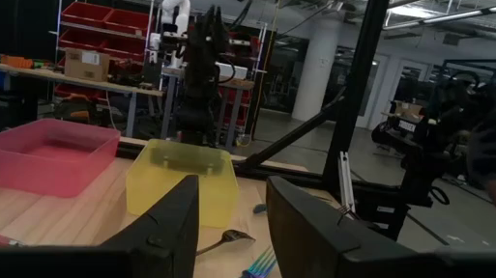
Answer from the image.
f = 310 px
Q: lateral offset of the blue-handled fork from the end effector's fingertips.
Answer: Right by 4.6 cm.
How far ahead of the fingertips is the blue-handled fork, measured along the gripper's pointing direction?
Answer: 22.7 cm.
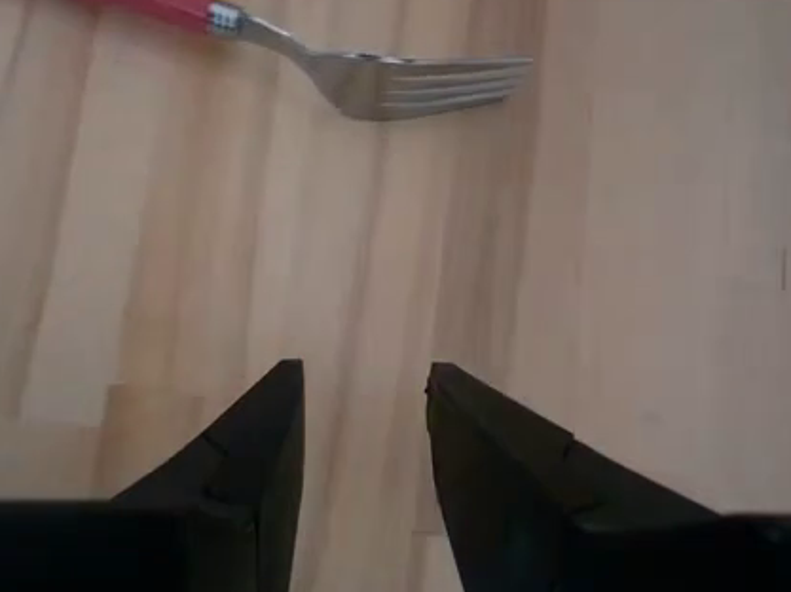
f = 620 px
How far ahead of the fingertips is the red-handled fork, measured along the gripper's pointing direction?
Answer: 11.0 cm.
